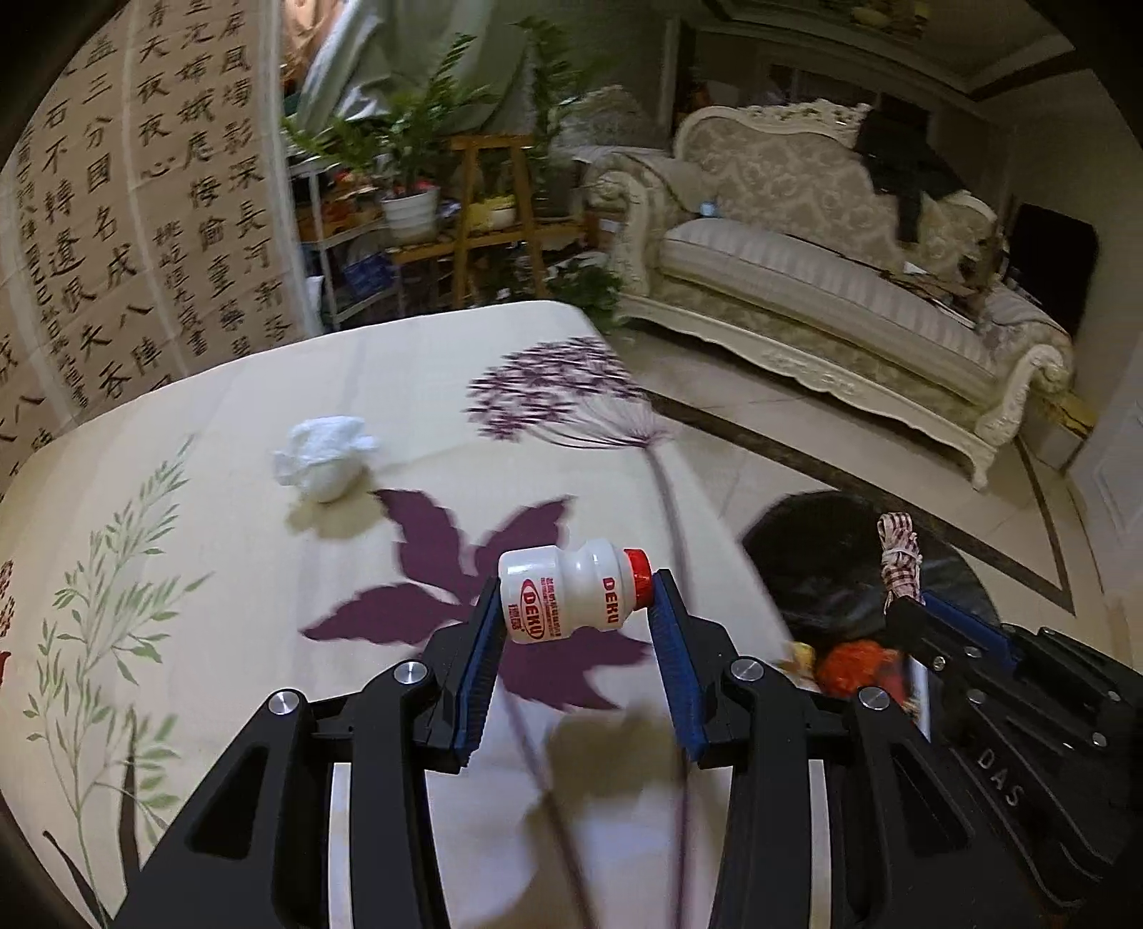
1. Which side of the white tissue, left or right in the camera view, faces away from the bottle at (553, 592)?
Left.
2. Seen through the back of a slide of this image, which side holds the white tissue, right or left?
Right.
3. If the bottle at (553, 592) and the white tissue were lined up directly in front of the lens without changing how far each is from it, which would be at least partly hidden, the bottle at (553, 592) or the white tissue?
The white tissue.
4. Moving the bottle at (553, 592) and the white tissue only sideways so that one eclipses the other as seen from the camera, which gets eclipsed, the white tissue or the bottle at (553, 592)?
The white tissue.
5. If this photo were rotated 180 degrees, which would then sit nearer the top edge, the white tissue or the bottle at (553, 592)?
The bottle.
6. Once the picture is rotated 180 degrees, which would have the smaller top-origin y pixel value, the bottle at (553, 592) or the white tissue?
The bottle.
